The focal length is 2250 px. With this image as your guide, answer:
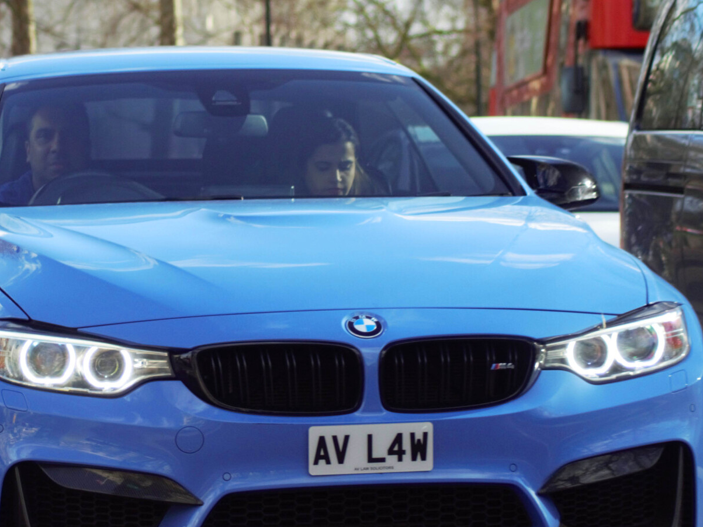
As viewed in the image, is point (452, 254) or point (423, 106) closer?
point (452, 254)

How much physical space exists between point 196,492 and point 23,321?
60cm

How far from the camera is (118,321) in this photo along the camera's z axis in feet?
17.3

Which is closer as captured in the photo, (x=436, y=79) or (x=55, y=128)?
(x=55, y=128)

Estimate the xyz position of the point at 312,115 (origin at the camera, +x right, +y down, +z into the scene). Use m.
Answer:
(-0.11, -0.44, 6.67)

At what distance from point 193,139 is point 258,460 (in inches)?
63.6

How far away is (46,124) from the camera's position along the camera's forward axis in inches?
258

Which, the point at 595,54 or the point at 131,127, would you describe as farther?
the point at 595,54

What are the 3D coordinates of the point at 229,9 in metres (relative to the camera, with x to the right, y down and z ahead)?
(-3.38, -7.08, 62.47)

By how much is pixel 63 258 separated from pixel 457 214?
3.92 feet

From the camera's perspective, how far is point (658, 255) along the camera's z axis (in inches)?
354

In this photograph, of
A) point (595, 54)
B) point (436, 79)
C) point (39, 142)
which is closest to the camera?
point (39, 142)

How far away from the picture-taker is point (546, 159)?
23.2 feet

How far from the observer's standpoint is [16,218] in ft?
20.1

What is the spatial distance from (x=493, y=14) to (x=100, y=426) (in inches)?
2197

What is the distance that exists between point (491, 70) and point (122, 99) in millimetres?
58635

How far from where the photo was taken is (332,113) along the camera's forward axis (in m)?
6.70

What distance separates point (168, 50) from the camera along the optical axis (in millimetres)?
7102

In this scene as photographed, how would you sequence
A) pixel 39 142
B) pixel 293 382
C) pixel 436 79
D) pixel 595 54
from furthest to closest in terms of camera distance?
pixel 436 79, pixel 595 54, pixel 39 142, pixel 293 382

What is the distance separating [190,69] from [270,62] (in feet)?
0.88

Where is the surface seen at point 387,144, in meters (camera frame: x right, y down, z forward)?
(0.11, -0.35, 6.67)

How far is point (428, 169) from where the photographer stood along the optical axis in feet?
22.0

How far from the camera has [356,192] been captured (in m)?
6.50
